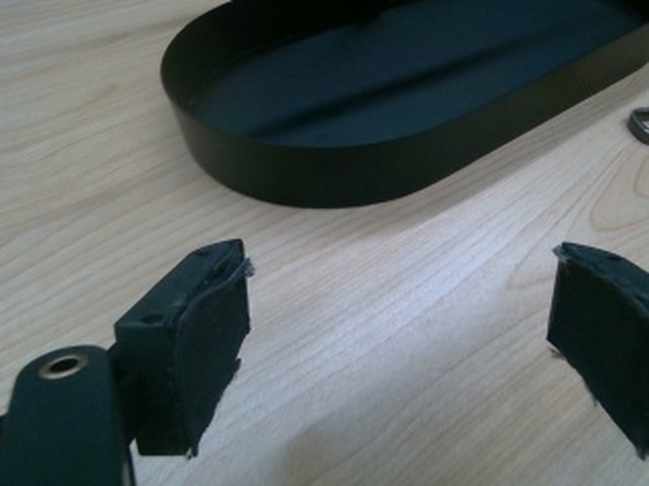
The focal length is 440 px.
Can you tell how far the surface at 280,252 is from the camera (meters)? 0.165
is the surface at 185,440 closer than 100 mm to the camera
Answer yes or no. yes
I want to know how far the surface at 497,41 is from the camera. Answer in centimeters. 25.1
